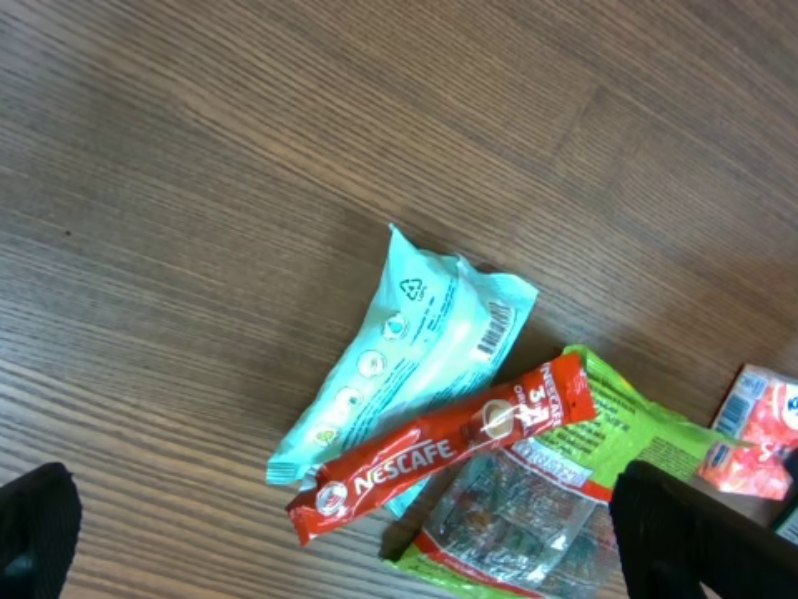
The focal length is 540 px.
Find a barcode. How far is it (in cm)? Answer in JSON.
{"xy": [737, 408], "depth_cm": 32.4}
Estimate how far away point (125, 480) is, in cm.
25.0
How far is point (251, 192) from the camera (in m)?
0.225
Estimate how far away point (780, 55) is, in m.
0.265
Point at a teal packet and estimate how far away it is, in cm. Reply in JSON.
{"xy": [444, 318], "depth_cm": 22.7}
